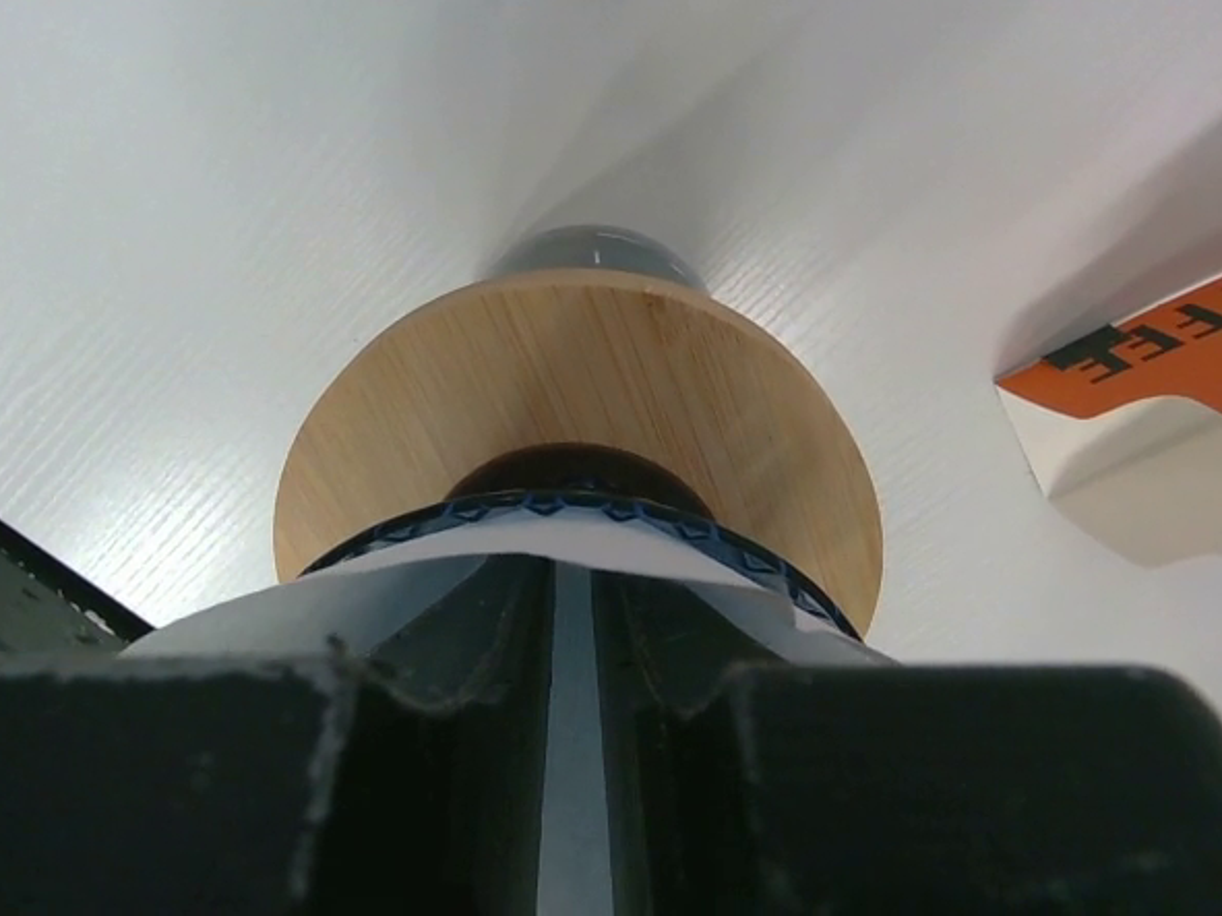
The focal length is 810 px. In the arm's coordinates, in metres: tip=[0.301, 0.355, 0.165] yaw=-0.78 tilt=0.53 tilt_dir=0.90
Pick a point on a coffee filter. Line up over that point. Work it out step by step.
Coffee filter: at (575, 528)
Where the gripper would land: (571, 516)
Offset right in the image ~ 0.004 m
Offset up in the image ~ 0.019 m
Image right, in the arm's axes = (cos(yaw), sin(yaw)) = (cos(-0.78), sin(-0.78)) = (0.711, -0.703)
Image up, in the arm's axes = (-sin(yaw), cos(yaw)) = (0.703, 0.711)
Move = offset right * image right + offset up * image up = 0.004 * (0.711, -0.703) + 0.019 * (0.703, 0.711) = (0.016, 0.011) m
Goal = tip + move = (0.301, 0.355) + (0.016, 0.011) = (0.317, 0.366) m
Distance to move = sqrt(0.016**2 + 0.011**2) = 0.019 m
Lined up to begin with (within 0.02 m)? 0.019 < 0.02, so yes
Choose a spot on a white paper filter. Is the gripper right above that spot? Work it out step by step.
White paper filter: at (528, 540)
Where the gripper would land: (571, 516)
Offset right in the image ~ -0.003 m
Offset up in the image ~ 0.018 m, after correcting for the viewing angle (in raw pixels, the point is below the landing spot)
Image right, in the arm's axes = (cos(yaw), sin(yaw)) = (cos(-0.78), sin(-0.78)) = (0.711, -0.703)
Image up, in the arm's axes = (-sin(yaw), cos(yaw)) = (0.703, 0.711)
Move = offset right * image right + offset up * image up = -0.003 * (0.711, -0.703) + 0.018 * (0.703, 0.711) = (0.011, 0.015) m
Goal = tip + move = (0.301, 0.355) + (0.011, 0.015) = (0.312, 0.370) m
Distance to move = sqrt(0.011**2 + 0.015**2) = 0.019 m
Lined up (within 0.02 m)? 0.019 < 0.02, so yes
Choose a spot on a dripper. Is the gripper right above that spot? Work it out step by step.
Dripper: at (579, 389)
Where the gripper would land: (571, 516)
Offset right in the image ~ 0.002 m
Offset up in the image ~ 0.024 m
Image right, in the arm's axes = (cos(yaw), sin(yaw)) = (cos(-0.78), sin(-0.78)) = (0.711, -0.703)
Image up, in the arm's axes = (-sin(yaw), cos(yaw)) = (0.703, 0.711)
Move = offset right * image right + offset up * image up = 0.002 * (0.711, -0.703) + 0.024 * (0.703, 0.711) = (0.018, 0.016) m
Goal = tip + move = (0.301, 0.355) + (0.018, 0.016) = (0.319, 0.371) m
Distance to move = sqrt(0.018**2 + 0.016**2) = 0.024 m
Lined up (within 0.02 m)? 0.024 >= 0.02, so no
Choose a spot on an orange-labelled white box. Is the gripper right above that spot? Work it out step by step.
Orange-labelled white box: at (1125, 466)
Where the gripper would land: (571, 516)
Offset right in the image ~ 0.192 m
Offset up in the image ~ -0.051 m, after correcting for the viewing angle (in raw pixels, the point is above the landing spot)
Image right, in the arm's axes = (cos(yaw), sin(yaw)) = (cos(-0.78), sin(-0.78)) = (0.711, -0.703)
Image up, in the arm's axes = (-sin(yaw), cos(yaw)) = (0.703, 0.711)
Move = offset right * image right + offset up * image up = 0.192 * (0.711, -0.703) + (-0.051) * (0.703, 0.711) = (0.101, -0.171) m
Goal = tip + move = (0.301, 0.355) + (0.101, -0.171) = (0.402, 0.184) m
Distance to move = sqrt(0.101**2 + (-0.171)**2) = 0.199 m
Lined up (within 0.02 m)? 0.199 >= 0.02, so no
